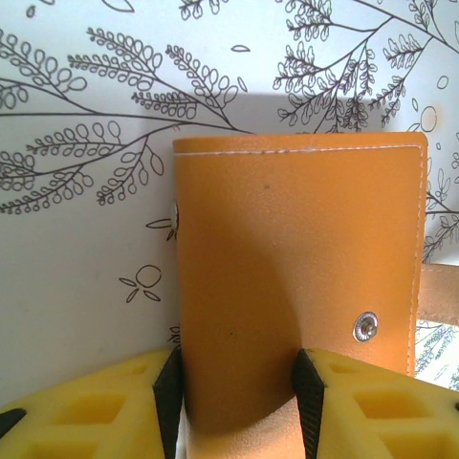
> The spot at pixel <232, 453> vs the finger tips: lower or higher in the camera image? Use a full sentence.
In the camera image, the spot at pixel <232, 453> appears lower than the finger tips.
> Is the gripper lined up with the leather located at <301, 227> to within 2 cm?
no
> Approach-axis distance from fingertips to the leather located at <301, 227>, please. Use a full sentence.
In the gripper's forward direction, the gap from the tips to the leather located at <301, 227> measures 0.9 cm.
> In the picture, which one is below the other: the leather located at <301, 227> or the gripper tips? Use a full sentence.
The gripper tips appear below the leather located at <301, 227> in the picture.
